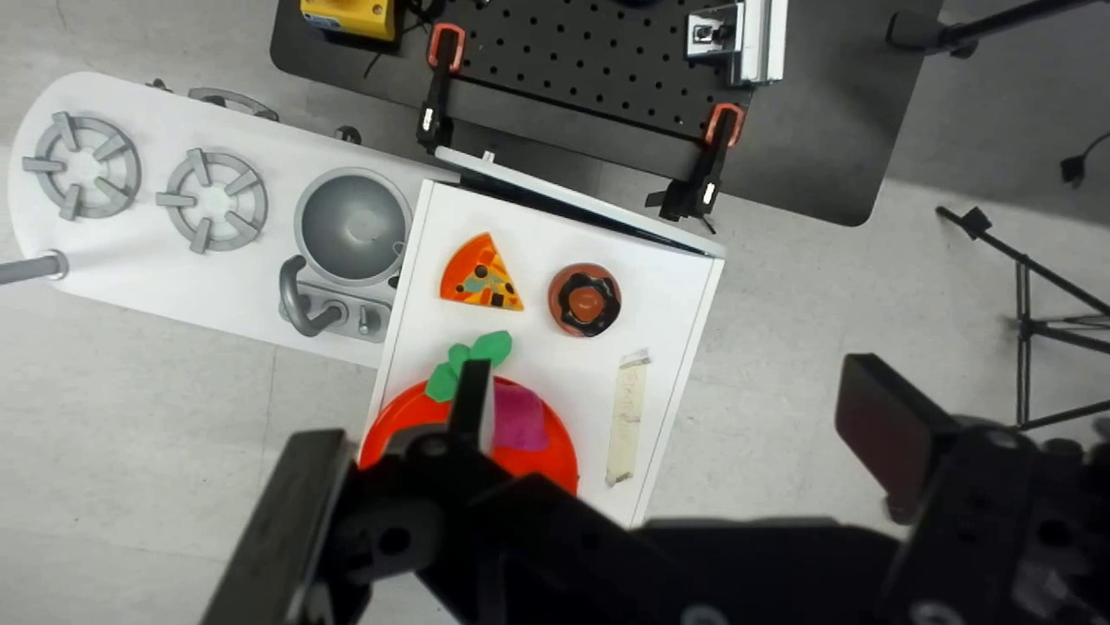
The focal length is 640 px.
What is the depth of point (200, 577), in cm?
144.7
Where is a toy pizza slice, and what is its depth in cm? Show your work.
Position in the image: (475, 283)
Edges: (480, 304), (490, 236)
Size in pixels = √((490 - 480)² + (304 - 236)²) = 69 px
Physical size ≈ 5.6 cm
Depth = focal length × physical size / size in pixels = 640 × 5.6 / 69 = 51.9 cm
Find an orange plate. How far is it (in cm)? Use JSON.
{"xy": [414, 409], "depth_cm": 52.6}
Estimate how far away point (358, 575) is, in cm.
11.0
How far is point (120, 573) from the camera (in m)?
1.438
